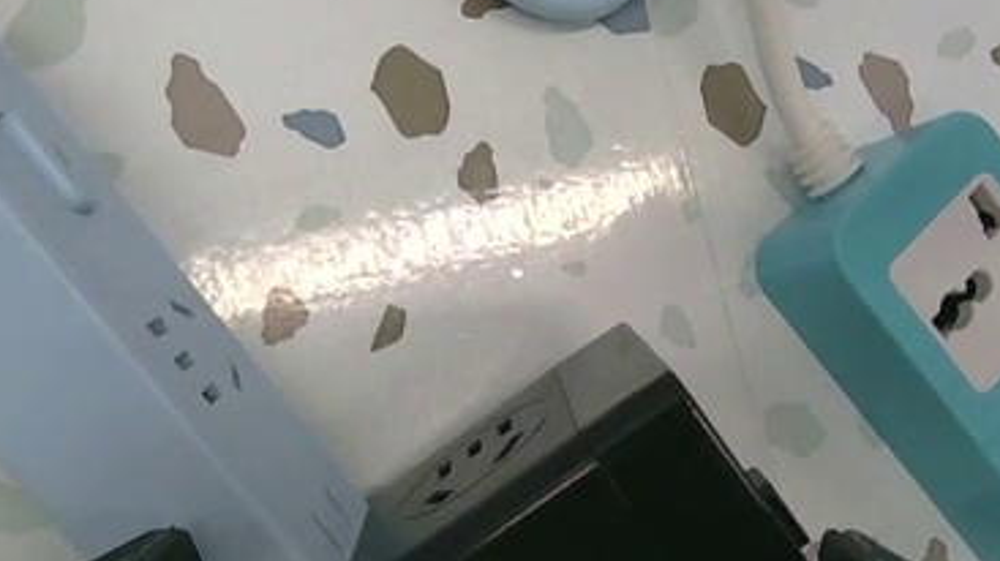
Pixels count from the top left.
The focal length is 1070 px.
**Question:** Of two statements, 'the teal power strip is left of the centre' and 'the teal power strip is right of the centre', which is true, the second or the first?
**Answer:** the second

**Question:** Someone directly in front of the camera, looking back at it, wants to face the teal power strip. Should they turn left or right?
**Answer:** left

